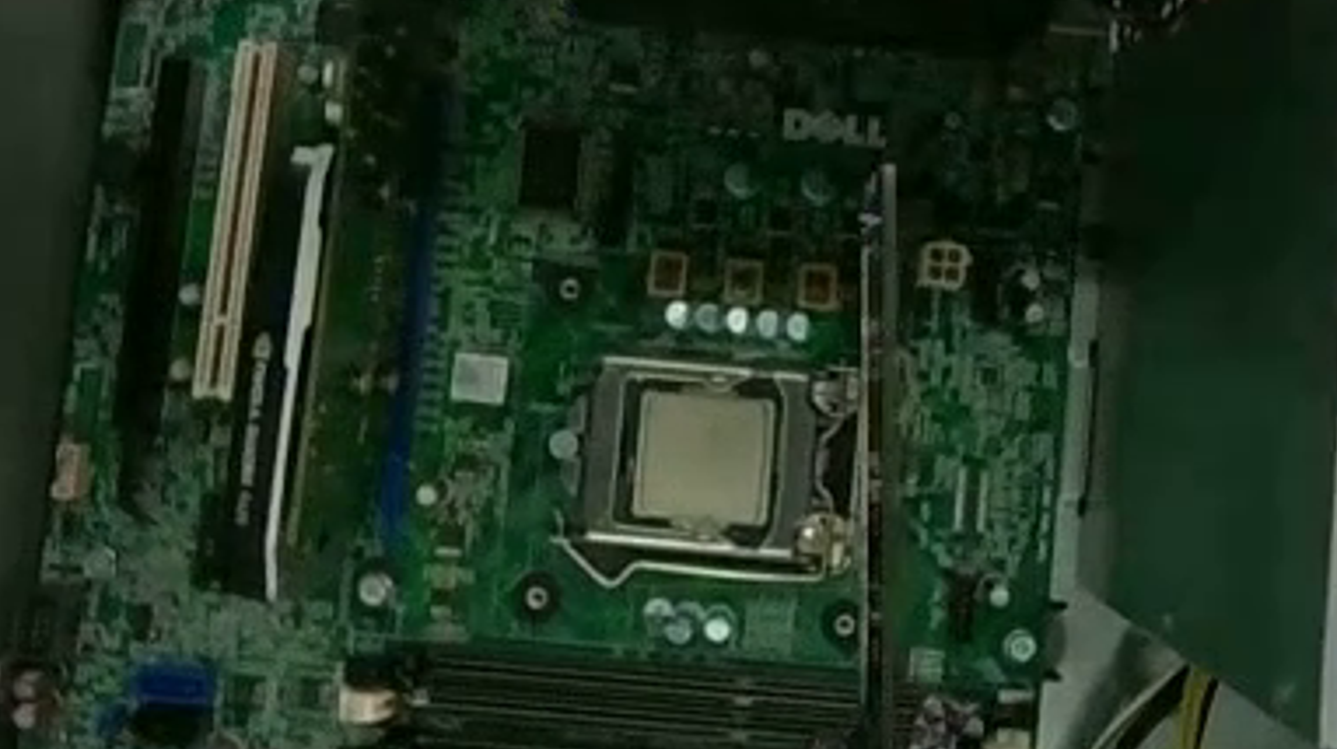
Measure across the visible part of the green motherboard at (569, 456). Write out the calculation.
Physical size ≈ 24.3 cm
Edge pixels: (68, 387), (1056, 523)
Size in the image = √((1056 - 68)² + (523 - 387)²) = 997 px
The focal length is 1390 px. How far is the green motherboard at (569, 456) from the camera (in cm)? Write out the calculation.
Depth = focal length × physical size / size in the image = 1390 × 24.3 / 997 = 33.9 cm
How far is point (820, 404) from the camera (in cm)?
34.0
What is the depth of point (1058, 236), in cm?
35.0
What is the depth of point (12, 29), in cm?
30.8
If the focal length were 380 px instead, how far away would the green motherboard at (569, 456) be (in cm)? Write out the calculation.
Depth = focal length × physical size / size in the image = 380 × 24.3 / 997 = 9.3 cm
